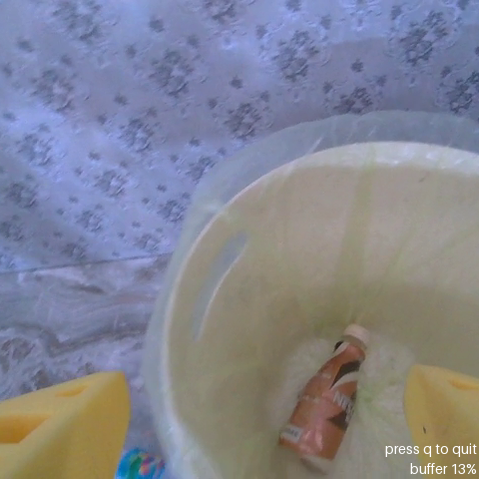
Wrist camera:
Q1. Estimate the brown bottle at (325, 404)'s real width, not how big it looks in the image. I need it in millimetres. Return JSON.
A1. {"estimate_mm": 52}

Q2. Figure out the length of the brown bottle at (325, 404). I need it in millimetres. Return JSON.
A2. {"estimate_mm": 158}

